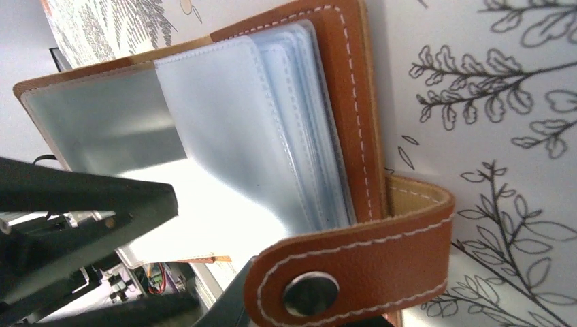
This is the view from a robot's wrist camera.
**Question:** How far away from the viewer does the point at (217, 79) sit? Measure in centimeters. Tell me briefly.
**Answer:** The depth of the point at (217, 79) is 8.2 centimetres.

**Question:** Compute the depth of the point at (388, 150) in camera coordinates. Measure in centimeters. Tell me briefly.
**Answer:** The range from the camera to the point at (388, 150) is 6.7 centimetres.

**Question:** Where along the depth axis is the point at (471, 191), counting from the camera? Measure in centimeters. Tell me briefly.
**Answer:** In camera coordinates, the point at (471, 191) has a depth of 5.6 centimetres.

